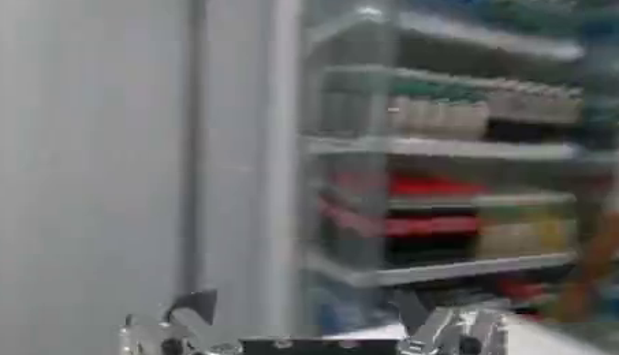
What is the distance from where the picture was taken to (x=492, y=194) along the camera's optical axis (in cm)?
145.7

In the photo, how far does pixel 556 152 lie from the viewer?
5.147 ft

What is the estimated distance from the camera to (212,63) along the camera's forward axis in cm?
159.1

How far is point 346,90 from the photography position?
123.8 cm

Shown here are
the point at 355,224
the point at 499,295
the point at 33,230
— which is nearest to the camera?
the point at 355,224

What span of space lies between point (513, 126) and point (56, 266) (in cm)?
155.9

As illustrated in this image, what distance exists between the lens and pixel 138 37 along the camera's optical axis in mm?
1469

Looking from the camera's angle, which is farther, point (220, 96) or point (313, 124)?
point (220, 96)

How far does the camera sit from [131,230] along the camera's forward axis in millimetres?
1510

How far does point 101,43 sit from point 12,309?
2.934ft

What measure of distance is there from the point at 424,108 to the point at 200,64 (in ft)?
2.562

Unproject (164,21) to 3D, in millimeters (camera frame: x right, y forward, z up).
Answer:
(-492, 1507, 529)

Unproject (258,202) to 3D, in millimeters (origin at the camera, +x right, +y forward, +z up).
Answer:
(-195, 1714, -97)

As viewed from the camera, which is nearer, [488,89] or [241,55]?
[488,89]

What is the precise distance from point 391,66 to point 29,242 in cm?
120.6

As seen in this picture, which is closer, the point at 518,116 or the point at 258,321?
the point at 518,116

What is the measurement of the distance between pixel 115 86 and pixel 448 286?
1302 millimetres

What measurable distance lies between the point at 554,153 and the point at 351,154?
2.574ft

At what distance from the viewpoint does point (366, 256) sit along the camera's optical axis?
1.141m

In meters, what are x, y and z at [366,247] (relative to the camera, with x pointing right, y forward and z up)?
(0.142, 1.142, -0.177)

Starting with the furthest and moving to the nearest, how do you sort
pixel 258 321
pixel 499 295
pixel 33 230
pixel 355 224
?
pixel 258 321, pixel 499 295, pixel 33 230, pixel 355 224

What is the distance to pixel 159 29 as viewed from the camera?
149.9cm

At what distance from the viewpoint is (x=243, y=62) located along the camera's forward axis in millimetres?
1644
